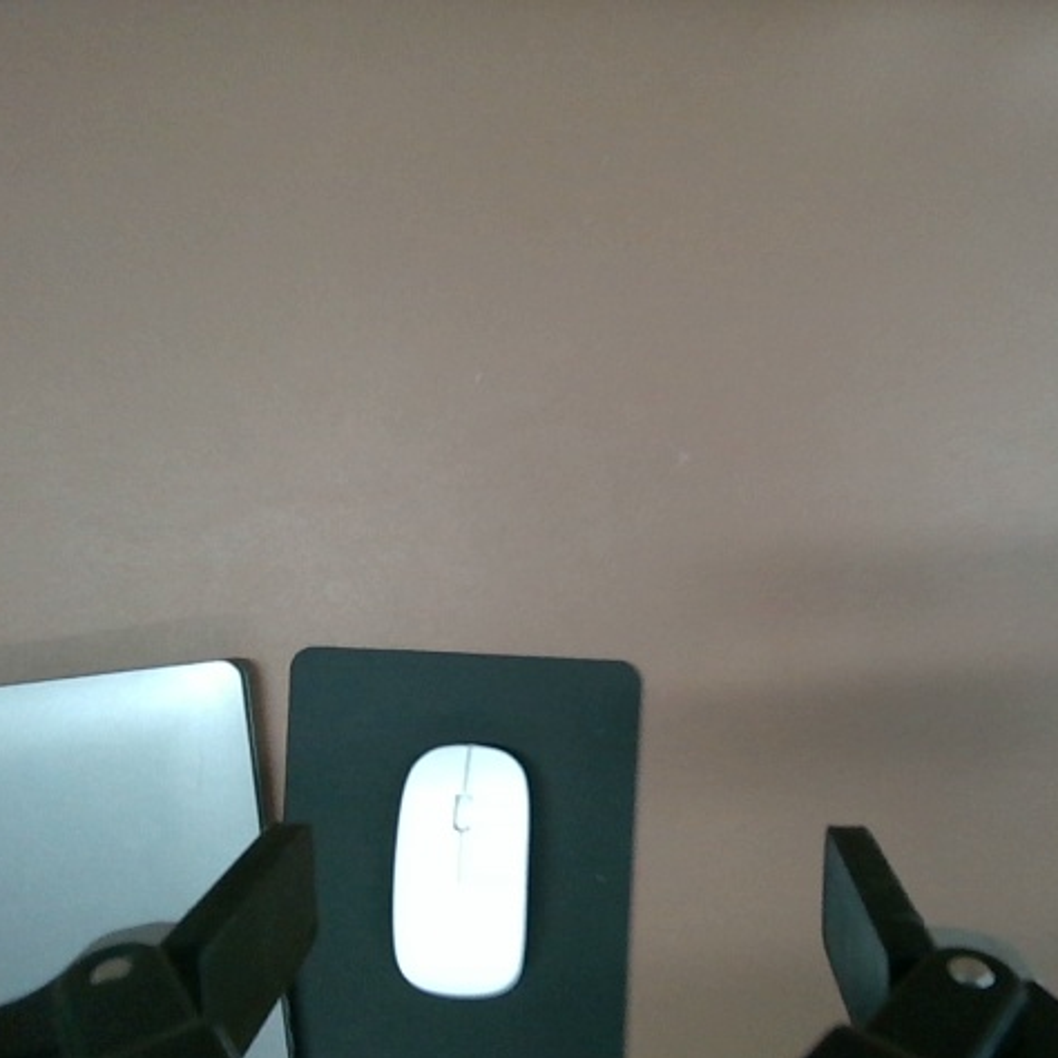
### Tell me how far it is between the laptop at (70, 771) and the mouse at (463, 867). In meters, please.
0.183 meters

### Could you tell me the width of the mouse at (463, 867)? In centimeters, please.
6.0 centimeters

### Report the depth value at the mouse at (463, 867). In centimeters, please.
38.5 centimeters

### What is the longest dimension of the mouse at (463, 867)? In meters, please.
0.113 meters

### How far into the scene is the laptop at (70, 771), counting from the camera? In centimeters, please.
38.7 centimeters

